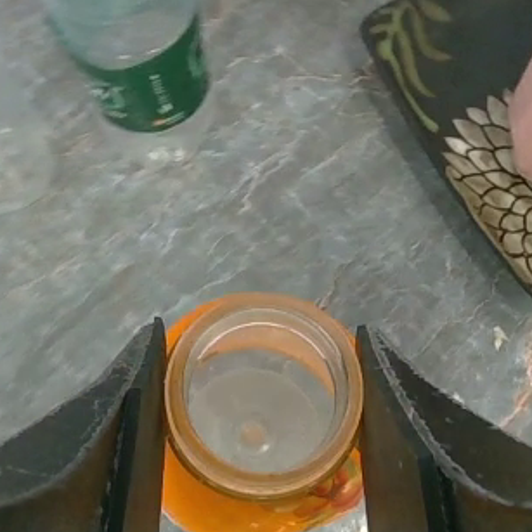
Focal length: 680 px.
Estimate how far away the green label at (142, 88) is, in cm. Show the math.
Real size ≈ 4.9 cm
Opposite edges: (100, 105), (205, 64)
Apparent size = sqrt((205 - 100)^2 + (105 - 64)^2) = 113 px
Depth = focal length * real size / apparent size = 680 * 4.9 / 113 = 29.5 cm
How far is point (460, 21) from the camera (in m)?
0.385
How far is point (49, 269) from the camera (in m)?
0.351
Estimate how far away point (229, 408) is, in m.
0.140
